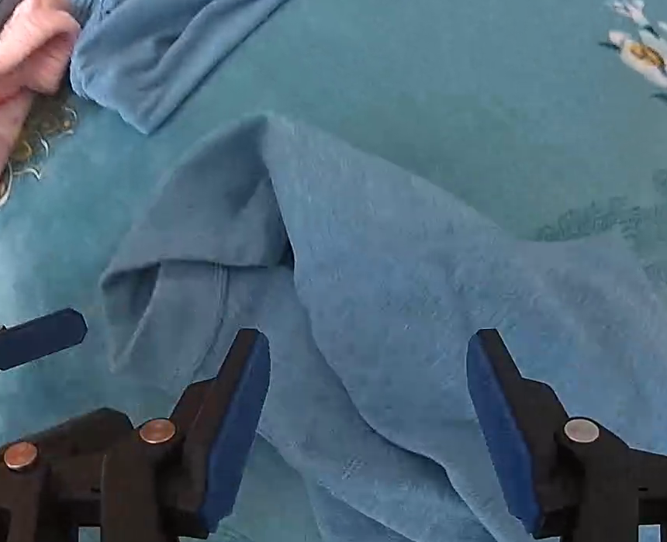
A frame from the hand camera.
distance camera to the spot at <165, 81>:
11.3 inches
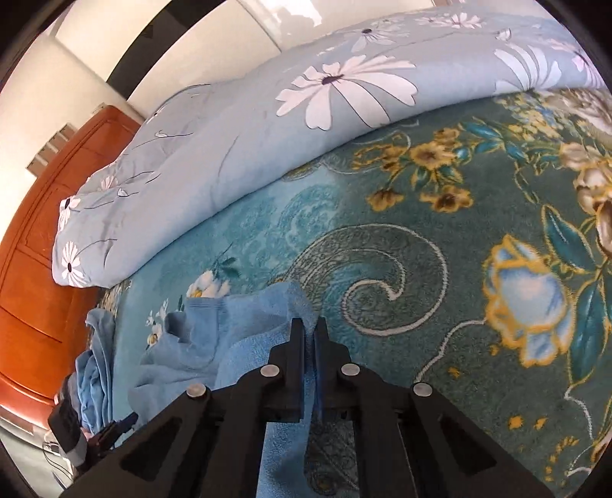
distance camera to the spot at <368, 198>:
7.8 inches
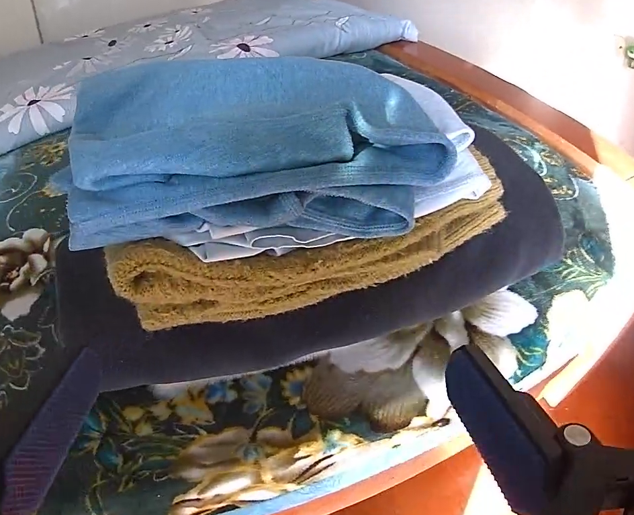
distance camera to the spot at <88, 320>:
9.7 inches
